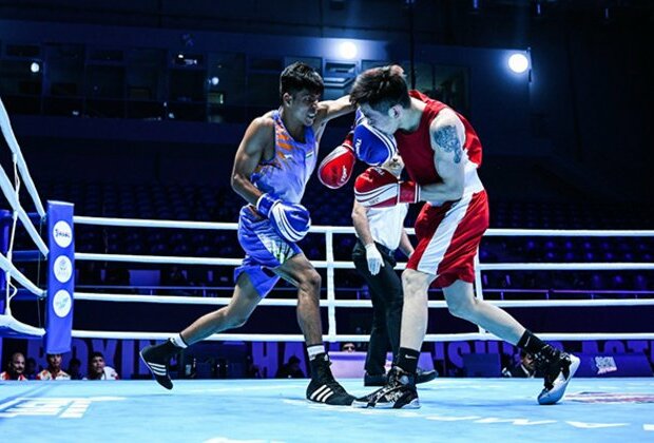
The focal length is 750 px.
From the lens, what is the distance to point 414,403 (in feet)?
7.51

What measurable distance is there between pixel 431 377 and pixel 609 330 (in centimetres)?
532

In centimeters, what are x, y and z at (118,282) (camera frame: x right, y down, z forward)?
(-219, 64, 785)

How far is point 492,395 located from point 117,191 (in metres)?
9.49

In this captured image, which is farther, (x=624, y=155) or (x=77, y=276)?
(x=624, y=155)

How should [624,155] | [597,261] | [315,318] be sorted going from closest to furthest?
[315,318], [597,261], [624,155]

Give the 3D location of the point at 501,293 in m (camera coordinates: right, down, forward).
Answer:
(1.93, 0.80, 8.26)

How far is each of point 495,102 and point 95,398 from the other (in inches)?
475

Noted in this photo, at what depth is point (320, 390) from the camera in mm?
2438

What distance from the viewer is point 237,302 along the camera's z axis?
9.14ft

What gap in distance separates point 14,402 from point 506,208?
35.6 feet

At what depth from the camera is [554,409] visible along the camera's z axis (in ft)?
7.30

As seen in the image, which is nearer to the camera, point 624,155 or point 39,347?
point 39,347

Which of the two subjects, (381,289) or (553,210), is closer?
(381,289)

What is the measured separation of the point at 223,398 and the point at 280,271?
49 cm

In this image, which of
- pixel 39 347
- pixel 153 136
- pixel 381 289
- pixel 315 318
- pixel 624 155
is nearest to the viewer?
pixel 315 318

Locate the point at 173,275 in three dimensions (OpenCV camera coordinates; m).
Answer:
(-1.66, 0.59, 8.09)

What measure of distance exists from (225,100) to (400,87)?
12795 mm

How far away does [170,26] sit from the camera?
13.4m

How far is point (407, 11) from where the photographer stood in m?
14.1

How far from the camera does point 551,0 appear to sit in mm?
12727

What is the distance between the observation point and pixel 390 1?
14.3m

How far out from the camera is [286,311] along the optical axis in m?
7.56
